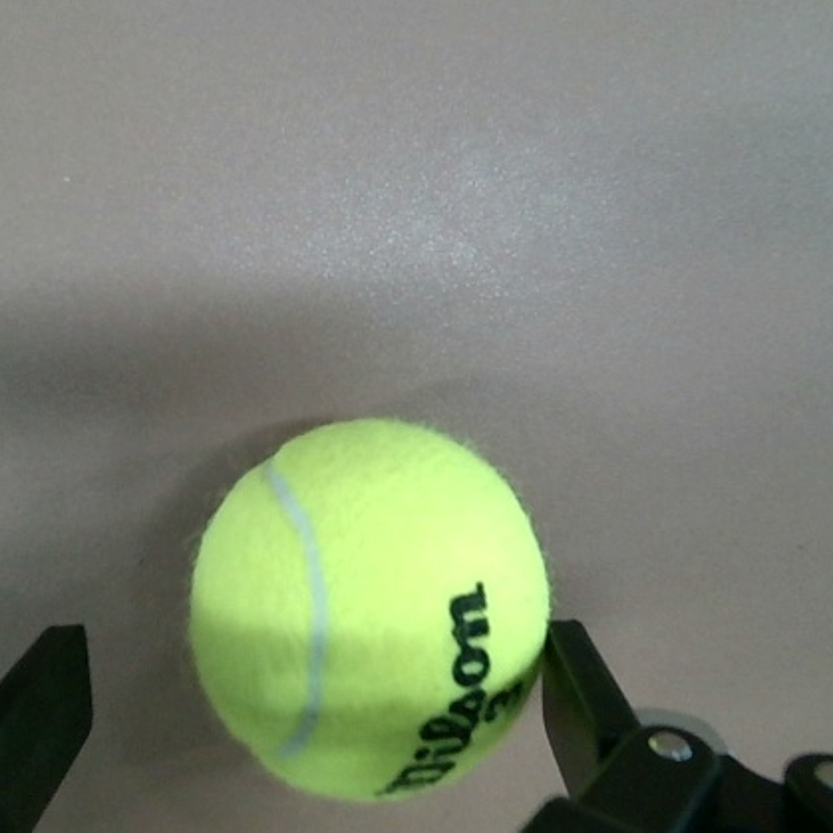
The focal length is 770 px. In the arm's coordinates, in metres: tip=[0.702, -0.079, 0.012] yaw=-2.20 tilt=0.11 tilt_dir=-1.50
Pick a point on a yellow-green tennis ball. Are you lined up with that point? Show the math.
Yellow-green tennis ball: pixel (368, 599)
Spot straight below the gripper: (315, 639)
Offset right in the image ≈ 0.008 m
Offset up in the image ≈ 0.023 m
Image right, in the arm's axes = (cos(yaw), sin(yaw)) = (cos(-2.20), sin(-2.20)) = (-0.589, -0.808)
Image up, in the arm's axes = (-sin(yaw), cos(yaw)) = (0.808, -0.589)
Move = offset right × image right + offset up × image up = 0.008 × (-0.589, -0.808) + 0.023 × (0.808, -0.589) = (0.014, -0.020) m
Goal = tip + move = (0.702, -0.079) + (0.014, -0.020) = (0.716, -0.099) m
Length of the move = √(0.014² + (-0.020)²) = 0.024 m
Lined up (within 0.02 m)? 0.024 ≥ 0.02, so no
